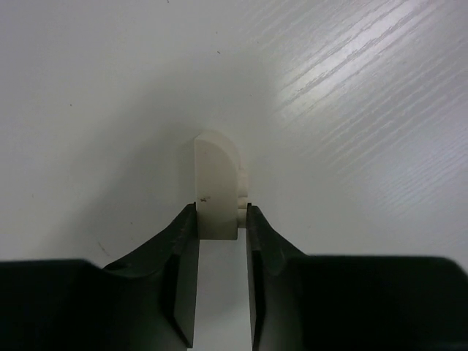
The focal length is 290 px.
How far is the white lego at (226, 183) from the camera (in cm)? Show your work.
Real span ≈ 2.5 cm
Opposite edges: (195, 185), (247, 183)
Apparent span = √((247 − 195)² + (185 − 183)²) = 52 px
Distance = focal length × real span / apparent span = 290 × 2.5 / 52 = 13.9 cm
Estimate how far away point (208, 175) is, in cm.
12.7
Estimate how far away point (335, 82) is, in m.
0.141
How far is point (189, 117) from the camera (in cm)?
15.0
